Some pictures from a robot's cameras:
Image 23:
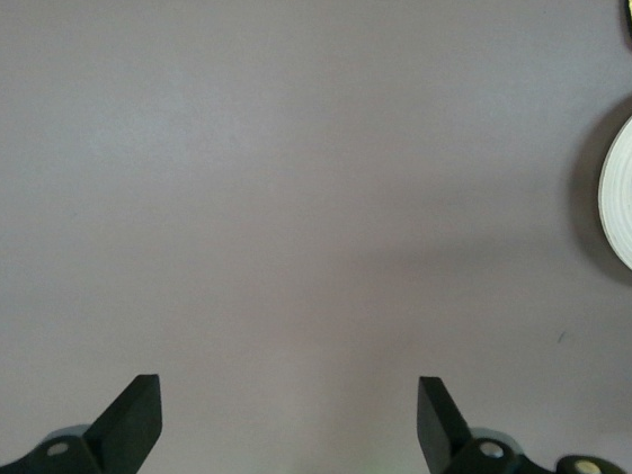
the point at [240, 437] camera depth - 704 millimeters.
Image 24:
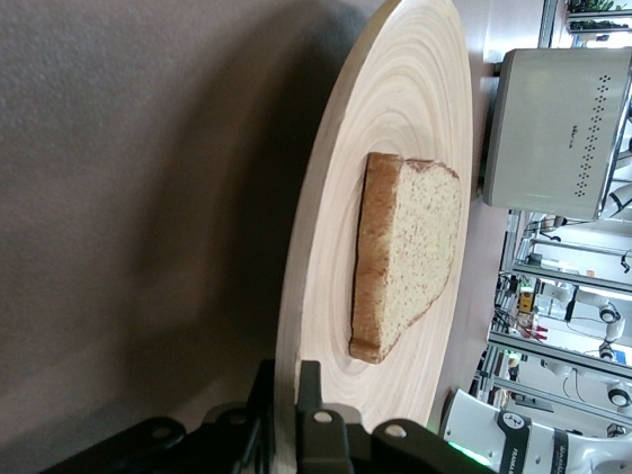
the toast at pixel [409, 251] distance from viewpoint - 243 millimeters.
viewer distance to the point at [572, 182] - 631 millimeters.
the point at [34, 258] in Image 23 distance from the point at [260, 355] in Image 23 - 370 millimeters.
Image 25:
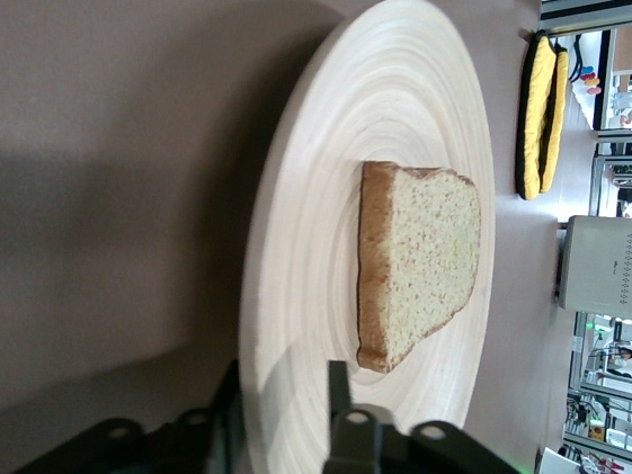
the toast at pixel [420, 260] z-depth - 263 millimeters.
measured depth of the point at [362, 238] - 234 millimeters.
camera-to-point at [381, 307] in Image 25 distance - 234 millimeters.
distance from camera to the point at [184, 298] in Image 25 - 166 millimeters.
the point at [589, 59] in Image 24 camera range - 586 millimeters.
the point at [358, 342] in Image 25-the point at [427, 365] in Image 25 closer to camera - The point at [358, 342] in Image 25.
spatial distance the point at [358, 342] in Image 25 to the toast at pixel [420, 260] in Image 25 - 63 millimeters.
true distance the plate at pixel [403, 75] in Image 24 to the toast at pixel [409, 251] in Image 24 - 94 millimeters.
